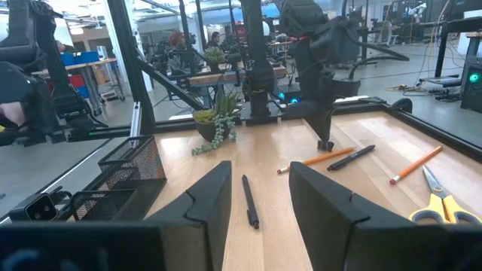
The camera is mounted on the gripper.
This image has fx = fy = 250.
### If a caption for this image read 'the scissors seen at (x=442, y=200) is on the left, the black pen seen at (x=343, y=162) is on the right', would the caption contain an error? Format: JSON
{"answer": "yes"}

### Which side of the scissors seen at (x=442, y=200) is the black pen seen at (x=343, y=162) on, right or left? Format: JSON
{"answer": "left"}

